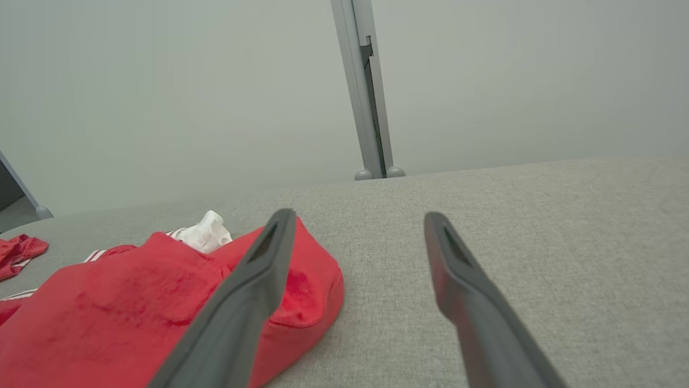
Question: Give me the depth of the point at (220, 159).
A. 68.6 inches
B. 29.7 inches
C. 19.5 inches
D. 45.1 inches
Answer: B

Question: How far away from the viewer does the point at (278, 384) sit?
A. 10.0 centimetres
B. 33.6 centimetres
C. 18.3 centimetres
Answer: C

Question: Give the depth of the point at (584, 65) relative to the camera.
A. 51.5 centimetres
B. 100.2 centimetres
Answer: A

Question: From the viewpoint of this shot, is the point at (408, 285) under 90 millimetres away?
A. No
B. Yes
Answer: A

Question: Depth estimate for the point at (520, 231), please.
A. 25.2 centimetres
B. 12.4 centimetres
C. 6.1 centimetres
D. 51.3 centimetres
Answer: A

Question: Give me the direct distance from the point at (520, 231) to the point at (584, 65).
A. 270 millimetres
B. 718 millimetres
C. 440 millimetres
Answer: C

